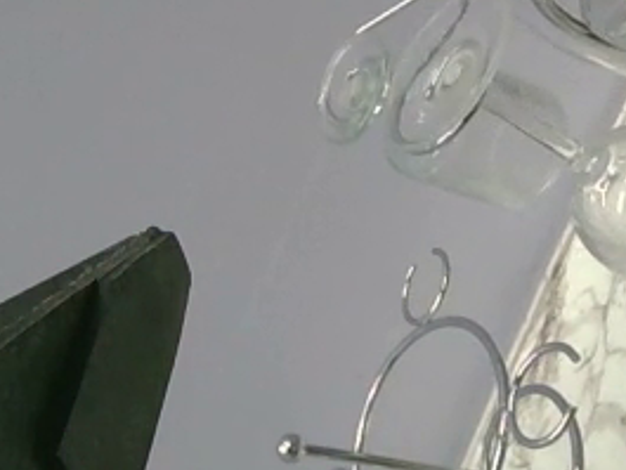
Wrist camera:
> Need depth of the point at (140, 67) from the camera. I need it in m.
0.68 m
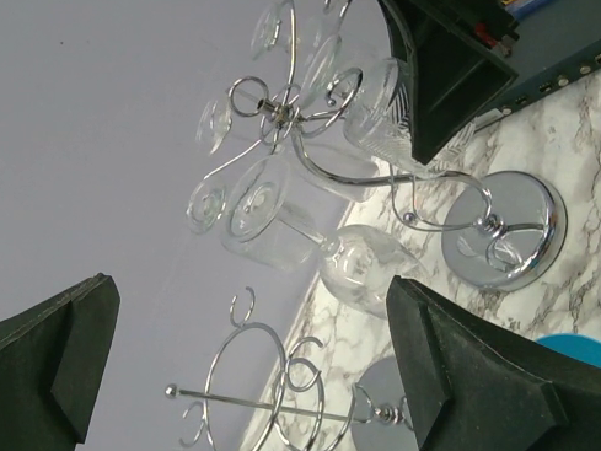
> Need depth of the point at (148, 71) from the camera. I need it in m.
0.64 m
